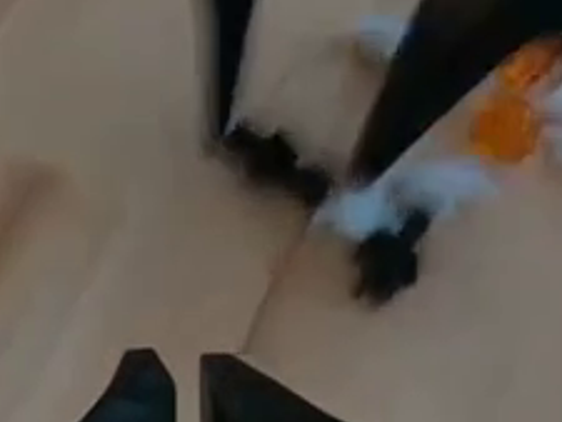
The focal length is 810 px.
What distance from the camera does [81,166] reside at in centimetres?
24.2

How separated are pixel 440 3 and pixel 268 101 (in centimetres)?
6.7

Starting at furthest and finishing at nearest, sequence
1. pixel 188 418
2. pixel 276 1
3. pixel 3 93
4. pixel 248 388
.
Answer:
1. pixel 276 1
2. pixel 3 93
3. pixel 188 418
4. pixel 248 388

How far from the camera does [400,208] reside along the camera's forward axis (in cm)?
25.7

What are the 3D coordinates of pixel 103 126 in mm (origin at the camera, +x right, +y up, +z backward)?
(-56, 27, -251)

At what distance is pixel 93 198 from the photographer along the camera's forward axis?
239 mm

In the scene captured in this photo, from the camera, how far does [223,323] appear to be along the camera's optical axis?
23.4 centimetres

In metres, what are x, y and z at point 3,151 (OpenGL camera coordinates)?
(-0.084, 0.018, -0.237)

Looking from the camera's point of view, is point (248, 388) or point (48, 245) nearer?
point (248, 388)

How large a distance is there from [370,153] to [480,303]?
61mm

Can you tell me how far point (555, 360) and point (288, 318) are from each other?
0.083m

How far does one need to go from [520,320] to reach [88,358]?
0.133 m

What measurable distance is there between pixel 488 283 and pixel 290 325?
0.218ft

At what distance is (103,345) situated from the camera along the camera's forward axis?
0.221m

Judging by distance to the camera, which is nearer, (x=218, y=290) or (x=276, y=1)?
(x=218, y=290)

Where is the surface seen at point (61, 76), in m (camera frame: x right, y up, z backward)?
(-0.071, 0.043, -0.254)

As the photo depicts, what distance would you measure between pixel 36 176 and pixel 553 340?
0.165 m

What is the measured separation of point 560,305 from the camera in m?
0.270

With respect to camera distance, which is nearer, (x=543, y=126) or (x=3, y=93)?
(x=3, y=93)

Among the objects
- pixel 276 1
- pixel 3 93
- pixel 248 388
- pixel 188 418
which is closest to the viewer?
pixel 248 388

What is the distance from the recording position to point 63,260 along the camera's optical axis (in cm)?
22.8

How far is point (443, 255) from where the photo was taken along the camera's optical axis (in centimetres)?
26.5

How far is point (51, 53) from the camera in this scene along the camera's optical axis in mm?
256
